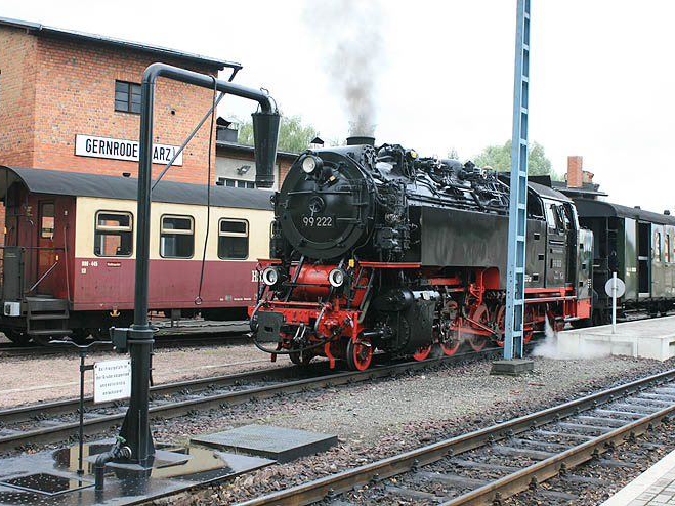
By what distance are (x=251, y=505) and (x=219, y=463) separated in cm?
109

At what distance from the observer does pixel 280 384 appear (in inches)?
371

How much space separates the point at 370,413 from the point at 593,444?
2.47 m

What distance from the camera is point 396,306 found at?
34.5ft

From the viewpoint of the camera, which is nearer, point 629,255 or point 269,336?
point 269,336

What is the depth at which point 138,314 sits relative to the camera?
5.41 metres

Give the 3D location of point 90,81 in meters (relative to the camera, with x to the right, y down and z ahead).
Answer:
(-6.22, -4.32, 19.08)

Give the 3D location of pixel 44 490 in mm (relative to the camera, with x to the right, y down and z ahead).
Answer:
(-1861, 1506, 4812)

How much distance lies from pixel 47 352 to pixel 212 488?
8597mm

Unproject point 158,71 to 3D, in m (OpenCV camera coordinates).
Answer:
(-1.30, -1.32, 5.51)

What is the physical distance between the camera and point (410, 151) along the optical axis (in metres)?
11.7

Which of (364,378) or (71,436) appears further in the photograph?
(364,378)

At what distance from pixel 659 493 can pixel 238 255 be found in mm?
11127

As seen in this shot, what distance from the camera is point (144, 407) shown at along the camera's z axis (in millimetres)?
5452

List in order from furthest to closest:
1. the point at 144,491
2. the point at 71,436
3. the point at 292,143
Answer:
the point at 292,143, the point at 71,436, the point at 144,491

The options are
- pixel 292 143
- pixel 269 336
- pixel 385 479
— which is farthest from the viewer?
pixel 292 143

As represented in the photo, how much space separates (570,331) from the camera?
45.8ft

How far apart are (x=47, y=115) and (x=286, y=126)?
1206 inches

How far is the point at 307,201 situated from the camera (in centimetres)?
1119

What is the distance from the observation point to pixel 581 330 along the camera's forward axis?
14124mm

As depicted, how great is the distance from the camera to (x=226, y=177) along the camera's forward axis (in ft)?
80.9

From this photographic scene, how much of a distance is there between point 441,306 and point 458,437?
540 centimetres

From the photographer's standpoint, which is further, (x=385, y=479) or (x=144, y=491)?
(x=385, y=479)
